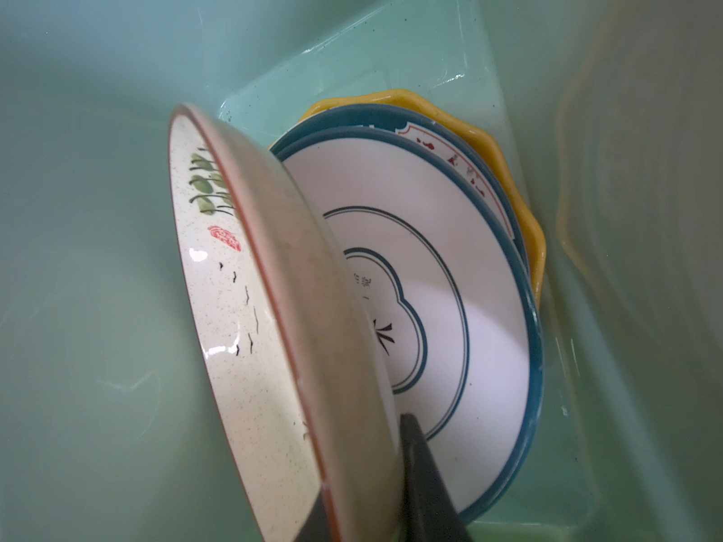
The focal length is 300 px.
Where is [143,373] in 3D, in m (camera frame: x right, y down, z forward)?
(-0.116, 0.051, 0.174)

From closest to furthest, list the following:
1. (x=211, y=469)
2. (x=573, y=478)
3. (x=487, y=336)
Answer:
(x=487, y=336) < (x=573, y=478) < (x=211, y=469)

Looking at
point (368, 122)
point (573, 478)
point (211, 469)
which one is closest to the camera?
point (368, 122)

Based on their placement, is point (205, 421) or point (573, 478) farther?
point (205, 421)

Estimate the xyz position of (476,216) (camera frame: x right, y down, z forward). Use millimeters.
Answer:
(45, -20, 114)

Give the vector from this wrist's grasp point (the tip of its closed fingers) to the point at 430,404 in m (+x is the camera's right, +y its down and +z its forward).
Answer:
(0.025, 0.007, 0.034)

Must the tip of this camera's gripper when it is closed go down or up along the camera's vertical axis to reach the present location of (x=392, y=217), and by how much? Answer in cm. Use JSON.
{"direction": "up", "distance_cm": 6.8}

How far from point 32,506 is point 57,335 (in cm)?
6.3

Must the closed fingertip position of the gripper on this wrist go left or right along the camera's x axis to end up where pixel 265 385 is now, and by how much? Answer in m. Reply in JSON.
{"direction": "left", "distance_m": 0.058}

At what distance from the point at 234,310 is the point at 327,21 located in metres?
0.173

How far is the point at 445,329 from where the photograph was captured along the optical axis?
124 mm

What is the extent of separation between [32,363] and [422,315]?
6.63 inches

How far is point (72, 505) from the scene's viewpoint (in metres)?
0.144

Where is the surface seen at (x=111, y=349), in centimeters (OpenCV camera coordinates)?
(-12.6, 3.7, 16.4)

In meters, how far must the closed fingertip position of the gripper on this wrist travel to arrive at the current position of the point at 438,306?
0.051

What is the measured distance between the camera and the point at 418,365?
0.428 feet

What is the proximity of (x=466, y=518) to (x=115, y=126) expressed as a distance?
26.1cm

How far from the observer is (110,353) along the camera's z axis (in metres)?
0.164

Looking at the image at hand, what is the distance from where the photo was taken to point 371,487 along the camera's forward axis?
62 millimetres

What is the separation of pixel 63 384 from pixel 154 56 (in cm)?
17.2

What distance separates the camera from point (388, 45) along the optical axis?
0.180 metres

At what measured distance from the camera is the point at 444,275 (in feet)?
0.399

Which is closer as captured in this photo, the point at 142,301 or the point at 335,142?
the point at 335,142

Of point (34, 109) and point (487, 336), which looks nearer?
point (487, 336)

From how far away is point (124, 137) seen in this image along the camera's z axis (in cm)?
18.6

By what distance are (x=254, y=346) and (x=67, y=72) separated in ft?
0.541

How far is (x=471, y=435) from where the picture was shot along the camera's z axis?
124 millimetres
